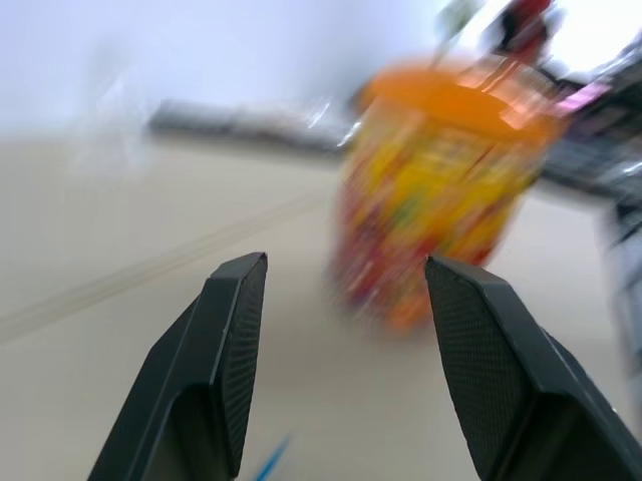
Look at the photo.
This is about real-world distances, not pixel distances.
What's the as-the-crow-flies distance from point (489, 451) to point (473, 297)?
about 0.027 meters
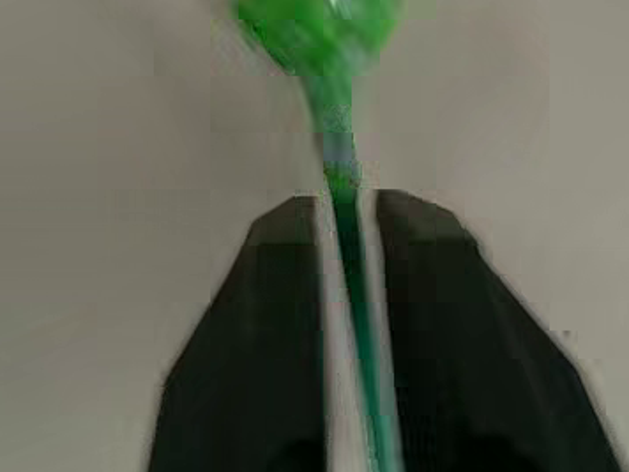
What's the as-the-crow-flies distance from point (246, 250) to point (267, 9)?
about 0.031 meters
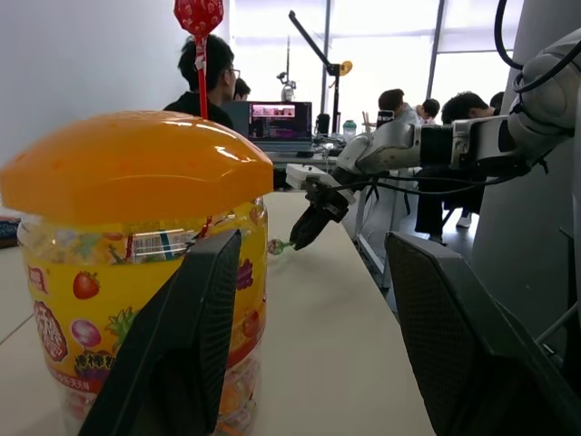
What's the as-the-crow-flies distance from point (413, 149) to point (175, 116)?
about 0.338 meters
